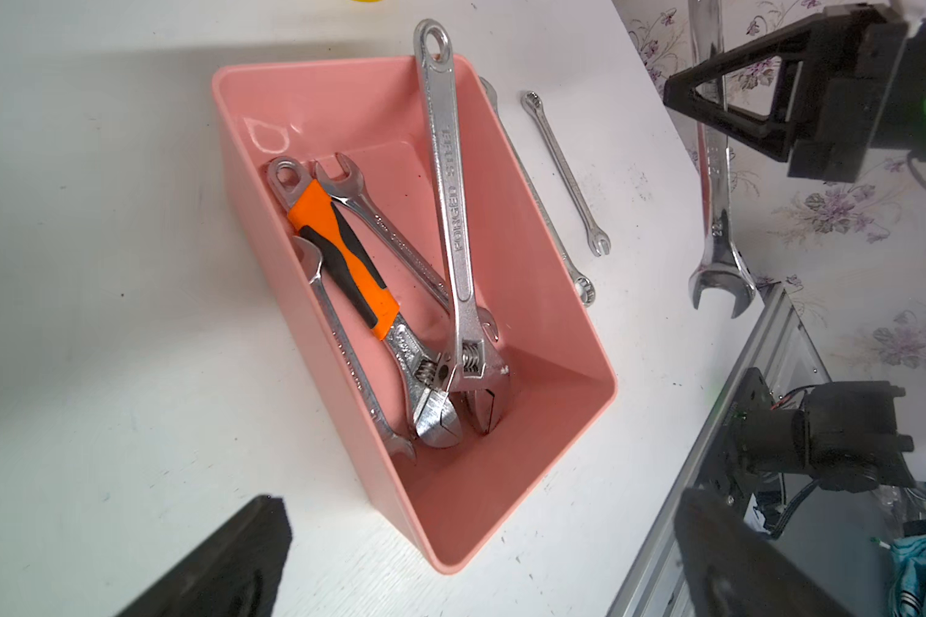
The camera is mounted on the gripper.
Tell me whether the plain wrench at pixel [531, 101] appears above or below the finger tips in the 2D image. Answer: Above.
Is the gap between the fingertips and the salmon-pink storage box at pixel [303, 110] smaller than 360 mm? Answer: Yes.
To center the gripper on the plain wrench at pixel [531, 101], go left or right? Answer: Right.
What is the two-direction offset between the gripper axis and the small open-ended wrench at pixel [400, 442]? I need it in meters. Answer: Left 0.053 m / down 0.111 m.
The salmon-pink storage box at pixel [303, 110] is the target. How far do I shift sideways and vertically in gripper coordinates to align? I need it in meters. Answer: Left 0.105 m / up 0.062 m.
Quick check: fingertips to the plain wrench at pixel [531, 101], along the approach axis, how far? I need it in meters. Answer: ~0.397 m.
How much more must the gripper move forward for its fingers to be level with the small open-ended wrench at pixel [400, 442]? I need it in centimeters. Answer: ~12.2 cm.
